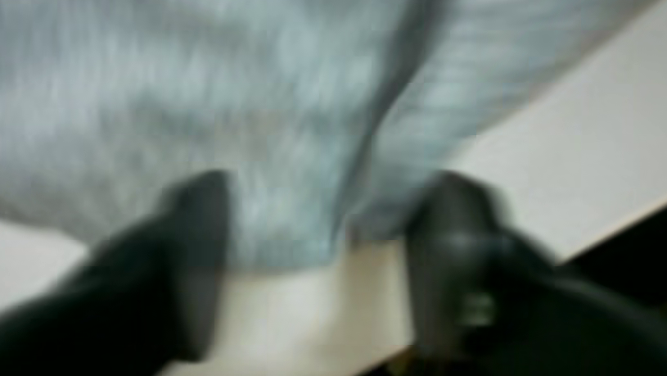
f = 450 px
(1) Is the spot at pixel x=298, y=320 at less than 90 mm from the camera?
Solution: no
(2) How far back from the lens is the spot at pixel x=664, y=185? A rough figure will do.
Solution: 124 mm
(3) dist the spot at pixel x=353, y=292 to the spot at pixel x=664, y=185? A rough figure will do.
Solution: 107 mm
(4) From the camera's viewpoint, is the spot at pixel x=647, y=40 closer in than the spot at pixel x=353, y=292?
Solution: yes
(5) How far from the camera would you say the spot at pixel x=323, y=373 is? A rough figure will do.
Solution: 200 mm
